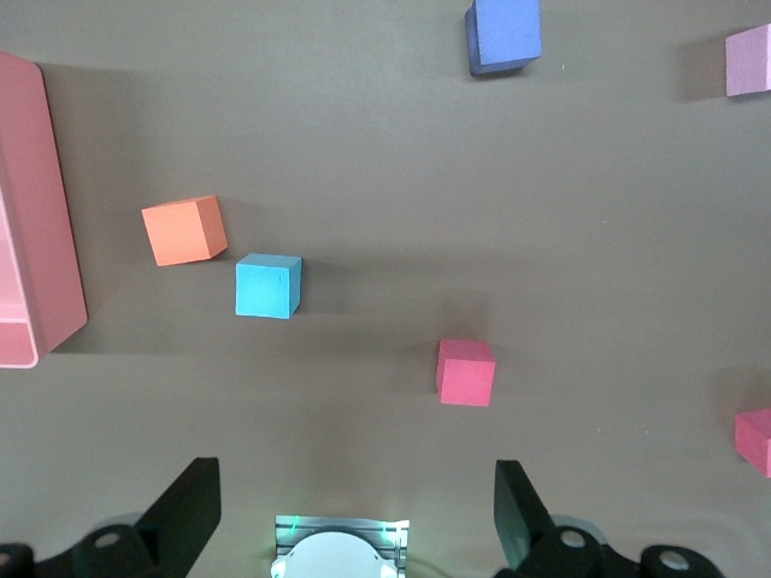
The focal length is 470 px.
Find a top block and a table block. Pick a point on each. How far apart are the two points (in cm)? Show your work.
Top block: at (748, 71), depth ≈ 47.6 cm
Table block: at (269, 279), depth ≈ 50.2 cm
Gap in the image plane ≈ 54.2 cm
Depth gap = 50.2 - 47.6 = 2.6 cm
Total distance = √(gap in the image plane² + depth gap²) = √(54.2² + 2.6²) = 54.3 cm
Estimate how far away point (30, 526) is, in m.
0.693
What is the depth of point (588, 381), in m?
0.617
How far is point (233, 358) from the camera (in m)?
0.606
